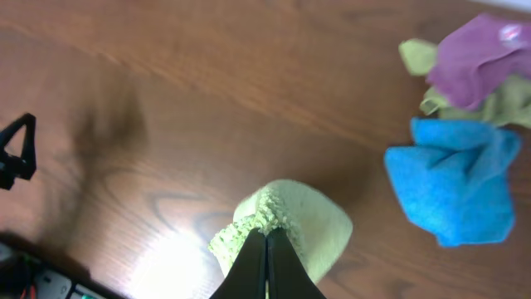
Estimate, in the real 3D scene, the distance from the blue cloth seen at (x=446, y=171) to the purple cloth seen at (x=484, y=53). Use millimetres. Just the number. 179
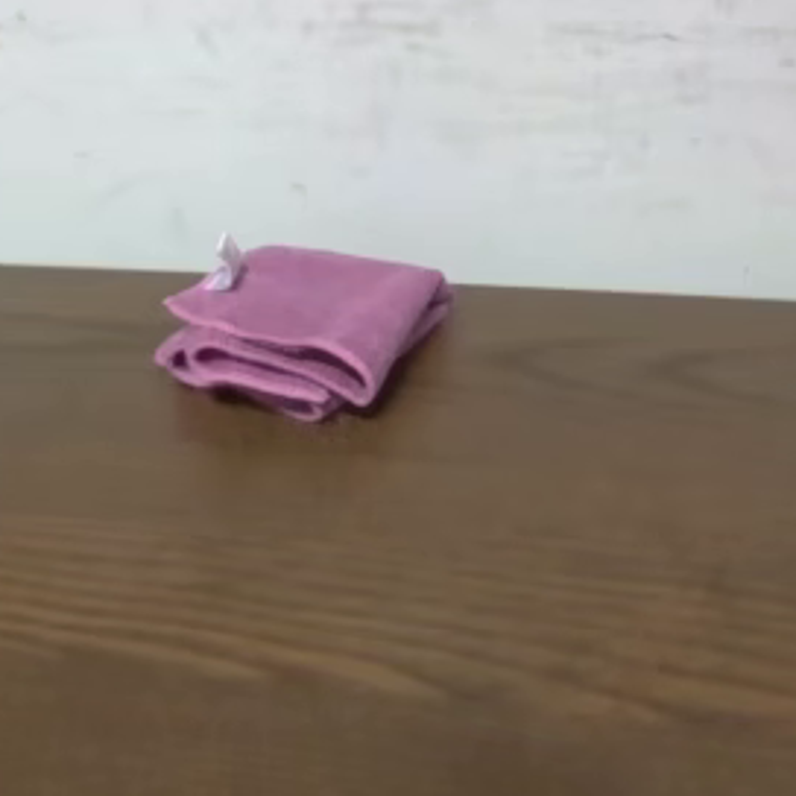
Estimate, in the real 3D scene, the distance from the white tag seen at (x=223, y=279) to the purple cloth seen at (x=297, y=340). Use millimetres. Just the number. 75
